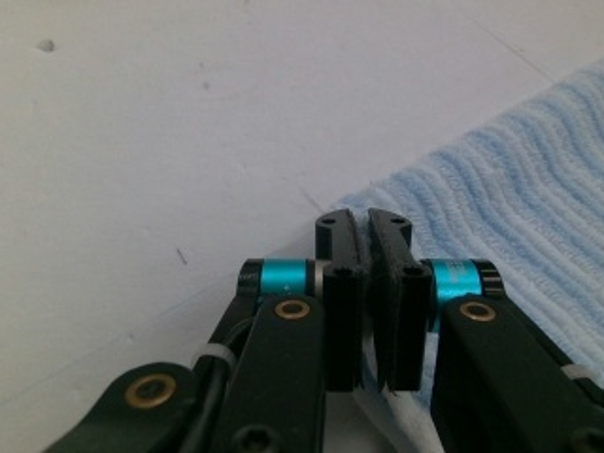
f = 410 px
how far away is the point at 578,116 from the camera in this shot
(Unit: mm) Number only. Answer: 152
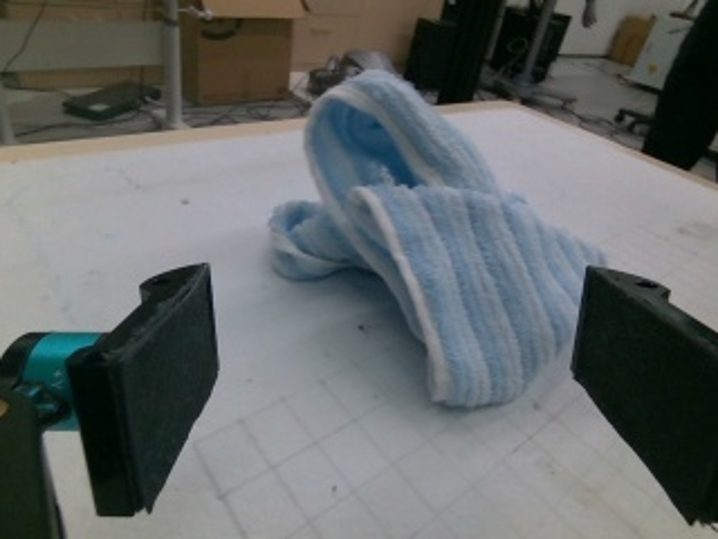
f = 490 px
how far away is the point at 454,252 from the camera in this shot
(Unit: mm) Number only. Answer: 218
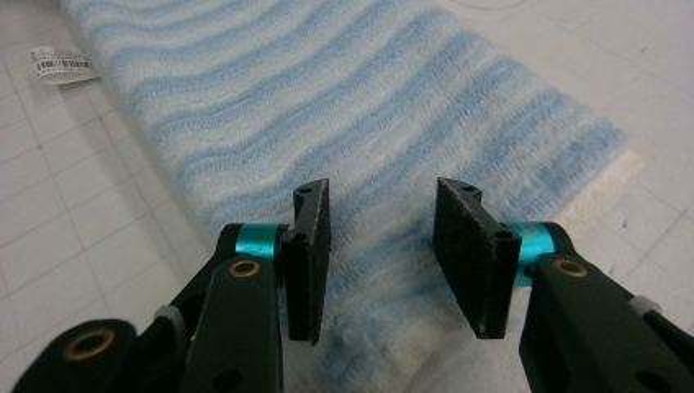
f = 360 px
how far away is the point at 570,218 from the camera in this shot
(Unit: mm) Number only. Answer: 119
